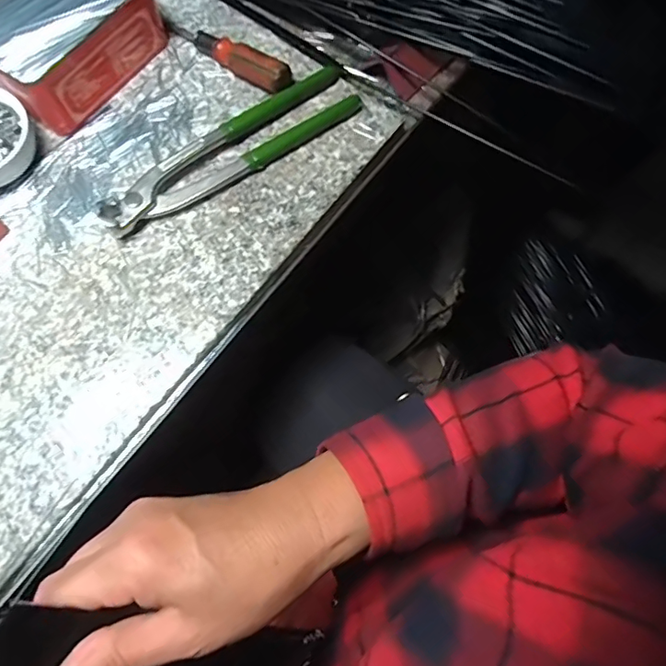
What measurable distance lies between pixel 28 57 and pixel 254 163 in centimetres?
15.7

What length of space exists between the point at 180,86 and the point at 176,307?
0.177 metres

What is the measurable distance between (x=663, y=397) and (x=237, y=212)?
0.897ft

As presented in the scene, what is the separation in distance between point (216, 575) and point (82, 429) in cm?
14.9

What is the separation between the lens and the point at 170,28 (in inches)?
15.64

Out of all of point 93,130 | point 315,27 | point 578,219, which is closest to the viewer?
point 93,130

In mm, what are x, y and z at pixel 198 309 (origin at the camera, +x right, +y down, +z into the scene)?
(-87, -15, 331)

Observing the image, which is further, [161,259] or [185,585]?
[161,259]

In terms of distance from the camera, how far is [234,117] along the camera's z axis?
0.367 m

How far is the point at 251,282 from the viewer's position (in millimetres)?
339

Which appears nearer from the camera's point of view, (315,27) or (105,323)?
(105,323)

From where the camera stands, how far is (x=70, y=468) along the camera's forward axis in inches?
11.87

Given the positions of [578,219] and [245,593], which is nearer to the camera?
[245,593]

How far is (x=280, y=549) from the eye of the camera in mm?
221

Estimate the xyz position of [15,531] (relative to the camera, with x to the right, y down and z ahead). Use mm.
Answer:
(-180, 112, 289)

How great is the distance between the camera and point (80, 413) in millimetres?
309

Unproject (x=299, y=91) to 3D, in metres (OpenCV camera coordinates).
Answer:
(-0.025, -0.181, 0.383)

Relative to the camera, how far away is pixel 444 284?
0.844m

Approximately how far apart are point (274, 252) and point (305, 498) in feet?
0.562

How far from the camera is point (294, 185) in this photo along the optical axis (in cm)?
36.1

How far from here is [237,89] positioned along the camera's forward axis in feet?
1.261

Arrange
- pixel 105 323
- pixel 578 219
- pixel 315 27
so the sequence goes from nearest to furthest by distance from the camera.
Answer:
pixel 105 323 → pixel 315 27 → pixel 578 219

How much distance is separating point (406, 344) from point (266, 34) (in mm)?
582
